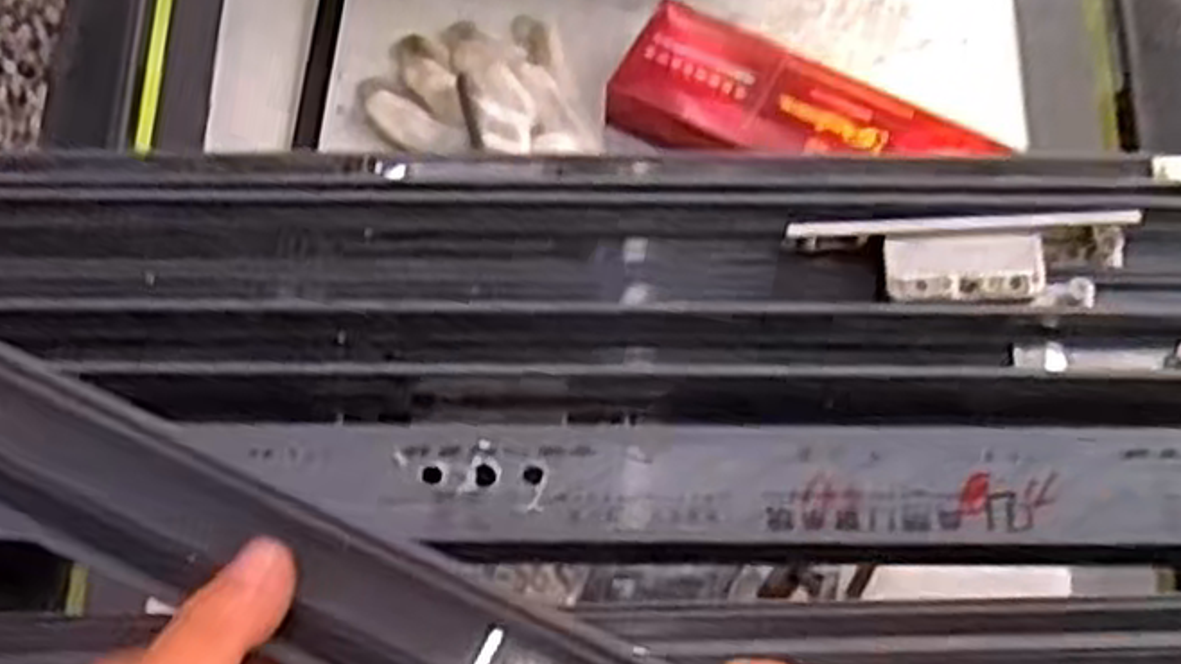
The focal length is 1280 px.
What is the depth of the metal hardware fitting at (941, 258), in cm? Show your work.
Edge pixels: (785, 236), (1141, 223)
True span ≈ 16.4 cm
Apparent span = √((1141 - 785)² + (236 - 223)²) = 356 px
Depth = focal length · true span / apparent span = 1280 · 16.4 / 356 = 59.0 cm
